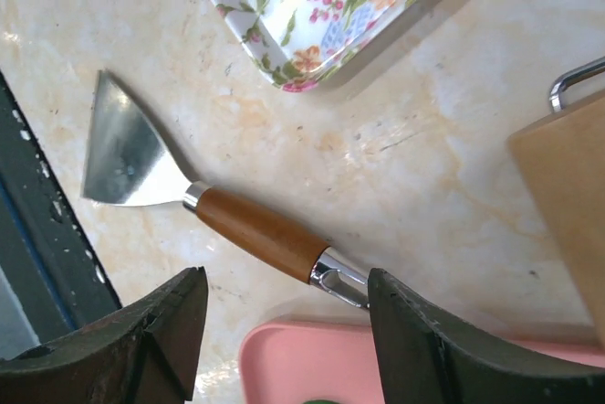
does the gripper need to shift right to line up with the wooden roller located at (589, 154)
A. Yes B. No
A. Yes

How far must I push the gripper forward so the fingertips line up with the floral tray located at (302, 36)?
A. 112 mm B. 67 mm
A. 112 mm

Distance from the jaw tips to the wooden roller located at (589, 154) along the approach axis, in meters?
0.014 m

